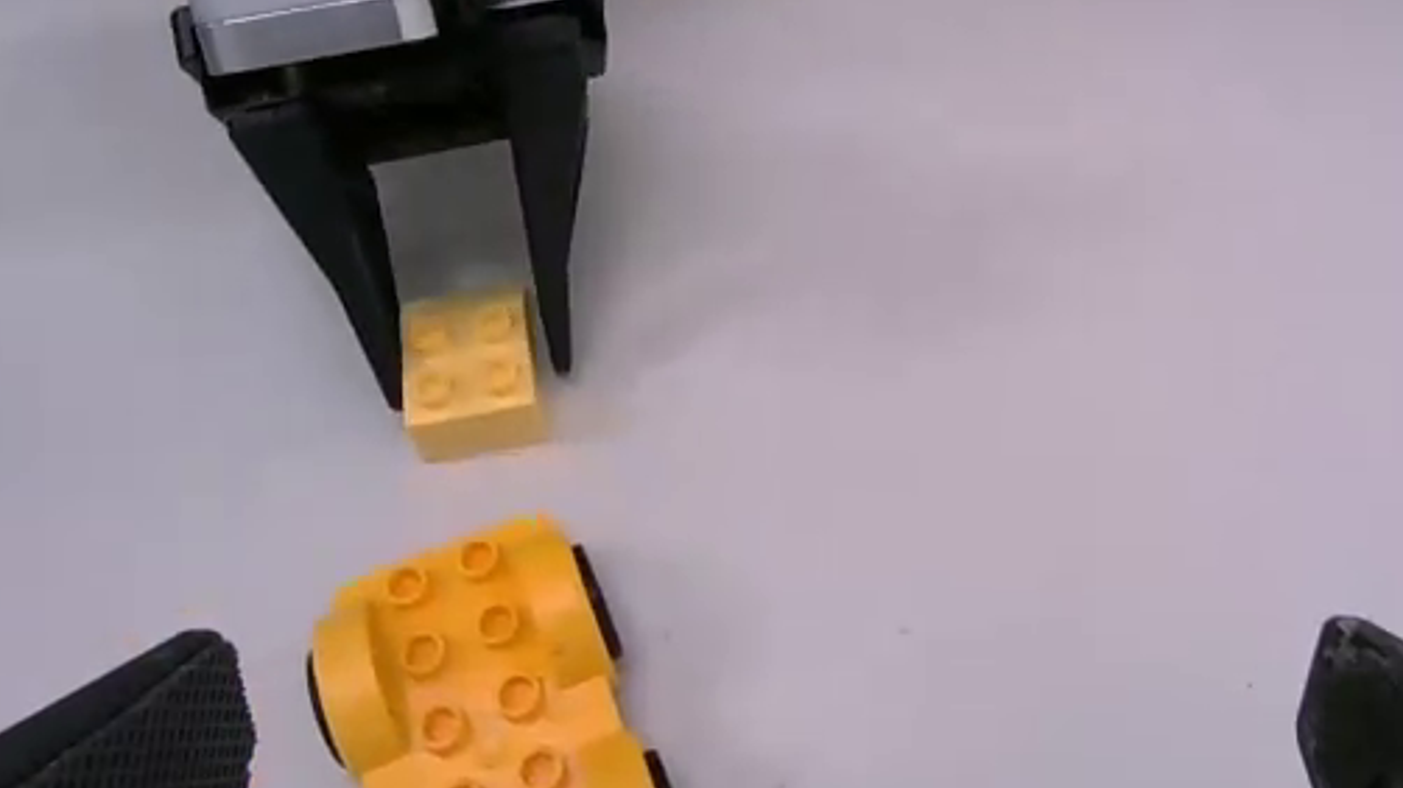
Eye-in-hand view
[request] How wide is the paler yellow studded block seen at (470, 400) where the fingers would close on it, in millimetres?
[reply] 31
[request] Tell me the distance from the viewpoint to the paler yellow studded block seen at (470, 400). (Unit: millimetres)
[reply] 266
